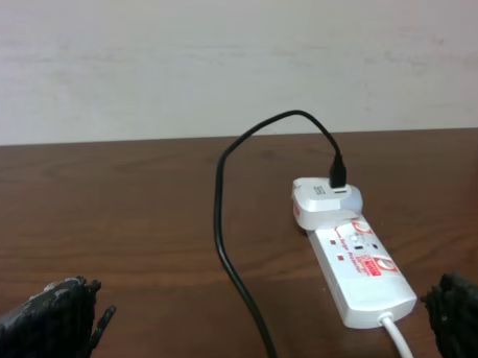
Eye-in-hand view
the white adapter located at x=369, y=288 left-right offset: Right: 9.5 cm
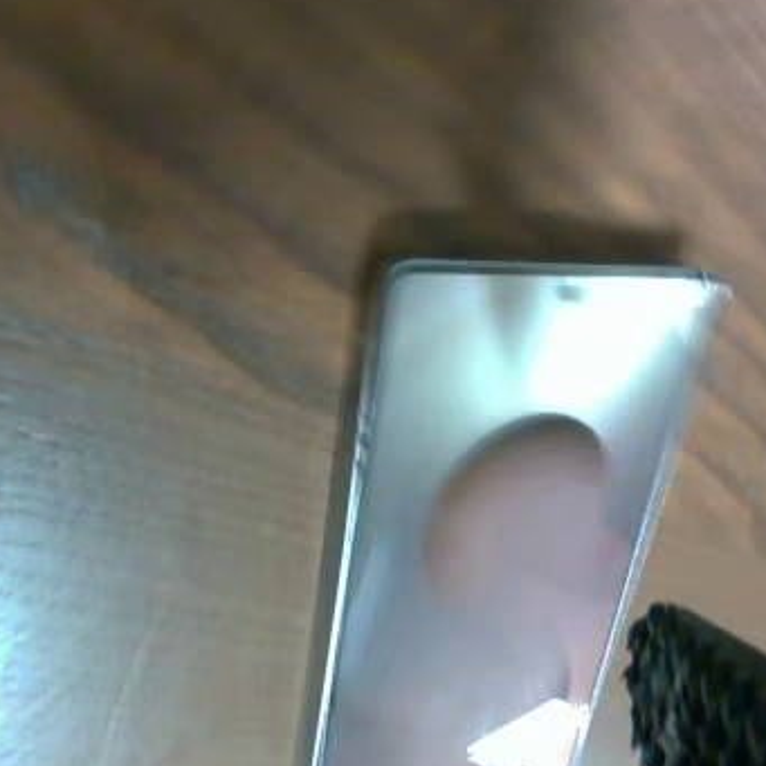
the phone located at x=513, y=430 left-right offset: Right: 3.9 cm
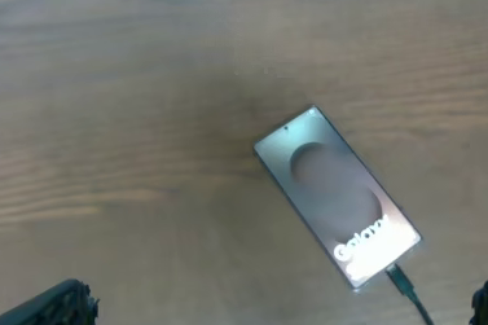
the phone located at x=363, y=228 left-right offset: Right: 6.7 cm
